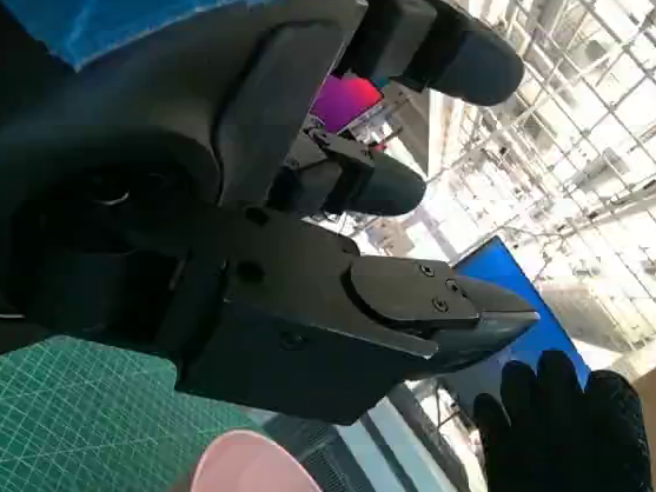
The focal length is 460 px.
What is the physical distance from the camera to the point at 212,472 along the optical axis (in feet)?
1.01

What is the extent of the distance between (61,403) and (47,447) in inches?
1.47

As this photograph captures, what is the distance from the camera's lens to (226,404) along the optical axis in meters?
0.54

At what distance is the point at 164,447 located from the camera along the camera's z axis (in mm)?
400

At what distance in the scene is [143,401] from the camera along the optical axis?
413mm

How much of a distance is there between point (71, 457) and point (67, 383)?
0.188 feet

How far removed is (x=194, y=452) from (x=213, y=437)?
42 mm

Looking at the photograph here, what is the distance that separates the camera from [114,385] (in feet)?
1.29

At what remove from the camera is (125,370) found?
0.42 meters

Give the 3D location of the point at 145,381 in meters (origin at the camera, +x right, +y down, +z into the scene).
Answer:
(-0.169, 0.126, 0.433)

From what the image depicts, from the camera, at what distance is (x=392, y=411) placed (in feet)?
3.35

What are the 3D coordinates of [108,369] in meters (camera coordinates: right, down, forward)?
(-0.187, 0.105, 0.400)

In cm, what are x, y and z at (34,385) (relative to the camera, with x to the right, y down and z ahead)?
(-20.2, 9.6, 32.5)

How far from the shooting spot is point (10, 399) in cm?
30.2

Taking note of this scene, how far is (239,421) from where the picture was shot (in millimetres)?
540

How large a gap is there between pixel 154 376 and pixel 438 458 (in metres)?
0.85
